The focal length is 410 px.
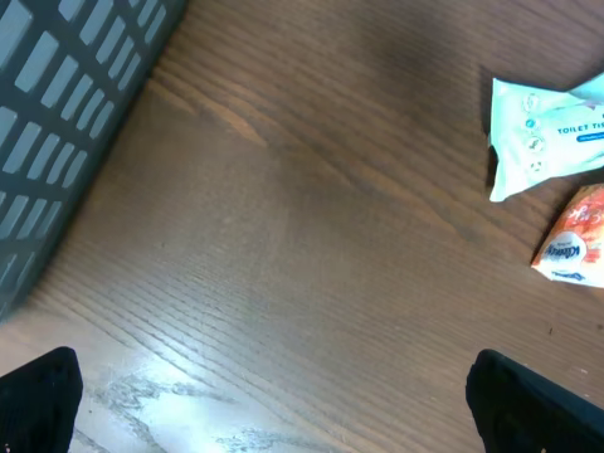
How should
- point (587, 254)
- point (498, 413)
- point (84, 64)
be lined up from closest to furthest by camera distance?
1. point (498, 413)
2. point (84, 64)
3. point (587, 254)

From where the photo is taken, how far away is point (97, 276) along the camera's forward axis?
296 millimetres

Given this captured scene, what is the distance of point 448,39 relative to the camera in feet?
1.081

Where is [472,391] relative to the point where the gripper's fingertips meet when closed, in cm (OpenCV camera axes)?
(4.7, 0.4, 0.2)

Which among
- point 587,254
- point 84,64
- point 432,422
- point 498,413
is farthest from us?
point 432,422

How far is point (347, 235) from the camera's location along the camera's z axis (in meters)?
0.313

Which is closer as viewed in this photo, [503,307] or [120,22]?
[120,22]

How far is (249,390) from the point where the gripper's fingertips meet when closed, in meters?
0.225

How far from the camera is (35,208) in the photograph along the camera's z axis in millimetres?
232

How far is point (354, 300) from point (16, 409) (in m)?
0.257

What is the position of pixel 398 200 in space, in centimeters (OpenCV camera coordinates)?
(7.3, -2.0, 31.8)

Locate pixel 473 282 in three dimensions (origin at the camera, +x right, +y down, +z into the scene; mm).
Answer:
(130, 43, 319)

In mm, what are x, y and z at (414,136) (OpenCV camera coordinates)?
(86, -69, 322)

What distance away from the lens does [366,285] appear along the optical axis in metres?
0.312

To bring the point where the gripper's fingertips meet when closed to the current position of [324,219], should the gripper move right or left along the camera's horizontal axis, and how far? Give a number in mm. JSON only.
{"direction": "right", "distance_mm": 24}

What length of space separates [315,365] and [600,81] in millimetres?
292

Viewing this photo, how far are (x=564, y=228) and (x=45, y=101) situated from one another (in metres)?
0.342

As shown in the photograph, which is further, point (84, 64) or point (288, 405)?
point (288, 405)

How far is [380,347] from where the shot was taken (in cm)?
31.0

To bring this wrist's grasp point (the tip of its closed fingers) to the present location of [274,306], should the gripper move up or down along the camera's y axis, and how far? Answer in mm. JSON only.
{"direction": "down", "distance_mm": 26}

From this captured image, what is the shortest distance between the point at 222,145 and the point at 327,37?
11.9 cm

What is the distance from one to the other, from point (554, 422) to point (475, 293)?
0.264m

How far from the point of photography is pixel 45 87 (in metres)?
0.184

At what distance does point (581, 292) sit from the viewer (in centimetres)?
32.6

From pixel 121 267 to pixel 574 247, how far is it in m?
0.323

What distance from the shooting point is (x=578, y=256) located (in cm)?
28.8

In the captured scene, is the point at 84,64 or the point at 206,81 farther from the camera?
the point at 206,81
